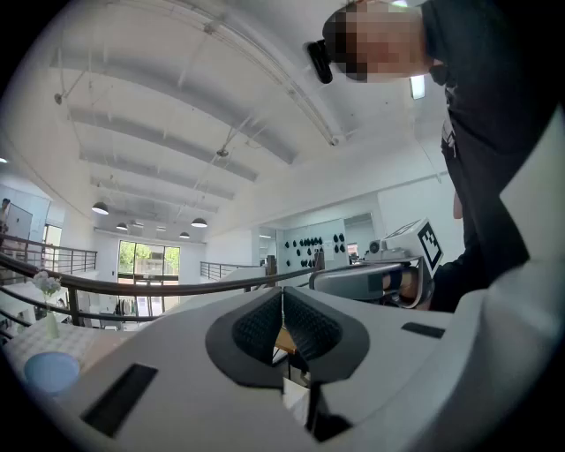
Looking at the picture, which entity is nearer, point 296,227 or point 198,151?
point 198,151

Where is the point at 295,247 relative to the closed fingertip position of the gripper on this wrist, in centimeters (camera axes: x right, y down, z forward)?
(55.3, 92.6, 502.0)

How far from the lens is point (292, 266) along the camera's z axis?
16.559ft

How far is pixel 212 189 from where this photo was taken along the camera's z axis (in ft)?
14.596

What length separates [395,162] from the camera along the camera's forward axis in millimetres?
1712

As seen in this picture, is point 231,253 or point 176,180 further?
point 231,253

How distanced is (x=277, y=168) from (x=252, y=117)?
1686 millimetres

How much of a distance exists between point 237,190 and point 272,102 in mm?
3407

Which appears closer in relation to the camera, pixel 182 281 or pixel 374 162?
pixel 374 162

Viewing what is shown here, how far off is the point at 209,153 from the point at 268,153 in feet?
5.287

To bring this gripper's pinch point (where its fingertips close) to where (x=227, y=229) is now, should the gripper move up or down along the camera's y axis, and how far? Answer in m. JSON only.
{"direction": "down", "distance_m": 0.204}

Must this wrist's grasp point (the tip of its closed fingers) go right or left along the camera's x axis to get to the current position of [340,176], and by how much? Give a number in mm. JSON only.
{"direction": "right", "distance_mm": 1152}

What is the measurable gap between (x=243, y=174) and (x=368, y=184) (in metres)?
3.302

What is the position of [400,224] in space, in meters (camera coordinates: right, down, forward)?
(1.879, 0.034, 1.694)

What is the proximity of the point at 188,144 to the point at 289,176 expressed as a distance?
2663 mm

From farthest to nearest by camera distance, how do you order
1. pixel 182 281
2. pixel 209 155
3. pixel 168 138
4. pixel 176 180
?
pixel 182 281 → pixel 176 180 → pixel 209 155 → pixel 168 138

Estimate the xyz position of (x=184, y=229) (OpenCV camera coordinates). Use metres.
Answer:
(-4.923, 0.384, 6.014)

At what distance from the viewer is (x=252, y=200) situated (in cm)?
420.2

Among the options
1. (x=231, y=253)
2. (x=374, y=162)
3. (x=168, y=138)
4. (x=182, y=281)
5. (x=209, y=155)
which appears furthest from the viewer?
(x=182, y=281)

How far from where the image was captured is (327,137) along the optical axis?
226.9cm

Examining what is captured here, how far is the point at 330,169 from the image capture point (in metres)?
2.570

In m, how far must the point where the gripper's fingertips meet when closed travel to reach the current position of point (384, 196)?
2.564

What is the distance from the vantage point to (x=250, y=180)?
4.059 meters

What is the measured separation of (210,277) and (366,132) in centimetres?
777.1

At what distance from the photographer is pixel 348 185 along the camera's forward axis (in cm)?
228.1

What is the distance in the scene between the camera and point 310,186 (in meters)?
2.852

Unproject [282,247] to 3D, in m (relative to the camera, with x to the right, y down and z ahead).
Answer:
(0.048, 1.026, 5.384)
